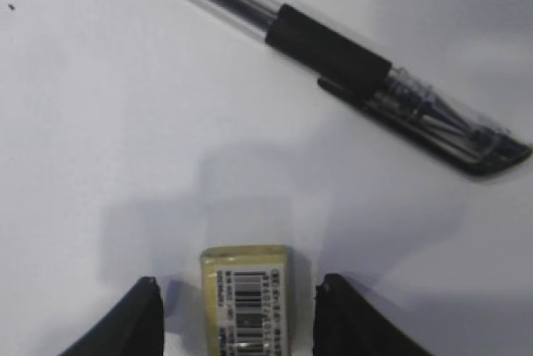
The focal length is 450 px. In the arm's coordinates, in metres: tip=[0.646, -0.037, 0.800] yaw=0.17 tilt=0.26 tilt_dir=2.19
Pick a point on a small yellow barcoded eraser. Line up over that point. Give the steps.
Small yellow barcoded eraser: pixel (248, 325)
Spot straight below the gripper: (235, 288)
Error right in the image ≈ 0.004 m
Error up in the image ≈ -0.006 m
Image right, in the arm's axes = (cos(yaw), sin(yaw)) = (cos(0.17), sin(0.17)) = (0.986, 0.169)
Image up, in the arm's axes = (-sin(yaw), cos(yaw)) = (-0.169, 0.986)
Move = error right × image right + error up × image up = 0.004 × (0.986, 0.169) + (-0.006) × (-0.169, 0.986) = (0.005, -0.005) m
New position = tip + move = (0.646, -0.037) + (0.005, -0.005) = (0.651, -0.042) m
Length of the move = √(0.005² + (-0.005)²) = 0.007 m
Lined up before moving (within 0.02 m)? 0.007 < 0.02, so yes
